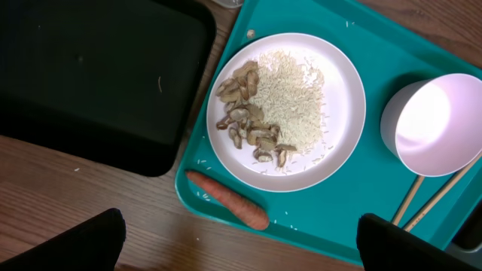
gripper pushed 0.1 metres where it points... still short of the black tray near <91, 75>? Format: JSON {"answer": true}
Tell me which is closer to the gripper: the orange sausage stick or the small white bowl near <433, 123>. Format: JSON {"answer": "orange sausage stick"}
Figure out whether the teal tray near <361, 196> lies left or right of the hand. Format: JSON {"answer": "right"}
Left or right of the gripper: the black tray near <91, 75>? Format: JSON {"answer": "left"}
